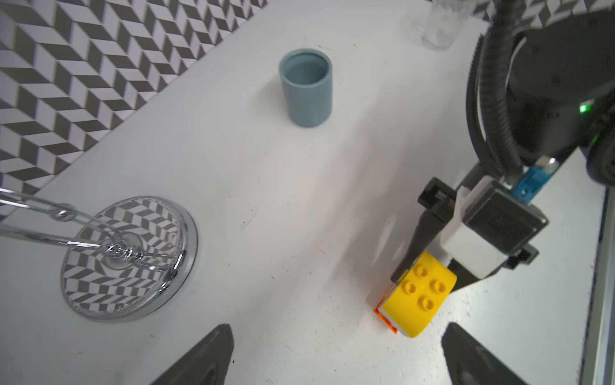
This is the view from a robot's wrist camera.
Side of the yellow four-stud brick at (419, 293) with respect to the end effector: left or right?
right

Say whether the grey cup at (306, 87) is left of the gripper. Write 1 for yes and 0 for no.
1

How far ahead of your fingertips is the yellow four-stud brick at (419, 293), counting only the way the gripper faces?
67mm

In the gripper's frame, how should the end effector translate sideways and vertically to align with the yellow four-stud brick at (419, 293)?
right by 80mm; down by 54mm

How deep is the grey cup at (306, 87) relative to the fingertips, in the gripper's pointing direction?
253mm

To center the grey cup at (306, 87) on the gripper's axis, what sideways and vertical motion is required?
left by 21mm; up by 89mm

